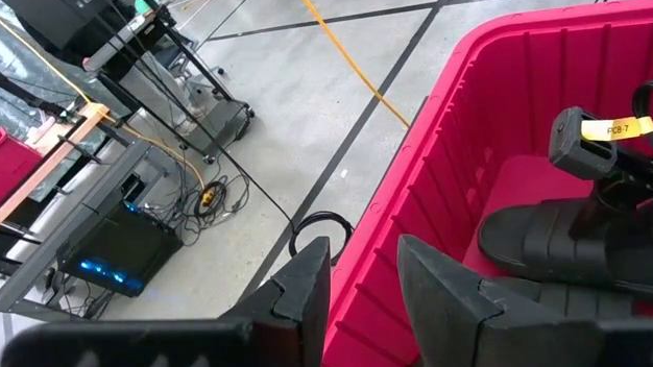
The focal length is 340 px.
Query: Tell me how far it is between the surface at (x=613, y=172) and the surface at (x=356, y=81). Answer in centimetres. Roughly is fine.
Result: Roughly 217 centimetres.
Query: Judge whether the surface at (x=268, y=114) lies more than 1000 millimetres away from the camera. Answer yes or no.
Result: Yes.
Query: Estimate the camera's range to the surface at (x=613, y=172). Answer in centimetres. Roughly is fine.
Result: Roughly 25 centimetres.
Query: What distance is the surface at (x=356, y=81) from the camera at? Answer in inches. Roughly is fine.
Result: Roughly 91 inches.
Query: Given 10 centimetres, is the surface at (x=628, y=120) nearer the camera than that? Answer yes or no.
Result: No.
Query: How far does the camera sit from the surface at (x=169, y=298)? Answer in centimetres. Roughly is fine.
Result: Roughly 197 centimetres.
